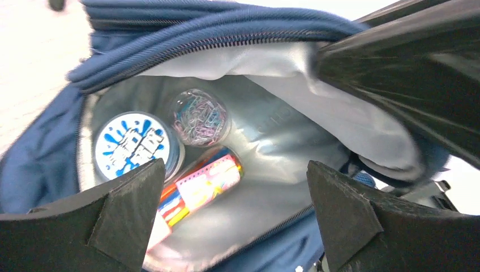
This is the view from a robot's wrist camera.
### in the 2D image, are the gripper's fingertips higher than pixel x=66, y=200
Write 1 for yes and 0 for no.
1

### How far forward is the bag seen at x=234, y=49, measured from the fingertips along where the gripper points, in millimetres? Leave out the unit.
9

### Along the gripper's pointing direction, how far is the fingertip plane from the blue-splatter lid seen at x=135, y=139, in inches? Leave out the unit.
2

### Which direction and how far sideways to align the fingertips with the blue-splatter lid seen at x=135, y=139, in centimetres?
left 8

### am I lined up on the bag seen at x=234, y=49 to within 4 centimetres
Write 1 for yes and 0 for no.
0

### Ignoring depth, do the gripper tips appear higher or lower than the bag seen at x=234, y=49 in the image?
lower

